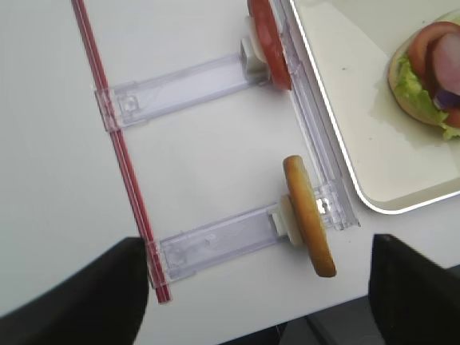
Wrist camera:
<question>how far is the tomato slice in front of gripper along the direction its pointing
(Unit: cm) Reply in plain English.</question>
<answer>Approximately 21.3 cm.</answer>
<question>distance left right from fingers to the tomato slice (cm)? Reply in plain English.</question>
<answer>Something like 1.0 cm to the right.</answer>
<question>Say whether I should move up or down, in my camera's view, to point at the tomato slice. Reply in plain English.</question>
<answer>Needs to go up.</answer>
